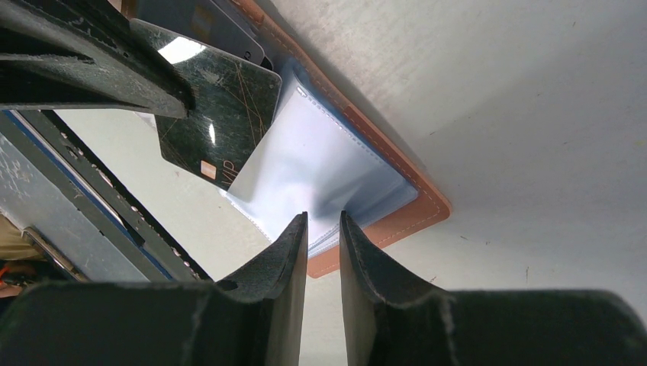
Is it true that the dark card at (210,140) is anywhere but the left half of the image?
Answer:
No.
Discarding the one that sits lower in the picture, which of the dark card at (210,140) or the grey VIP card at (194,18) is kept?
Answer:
The grey VIP card.
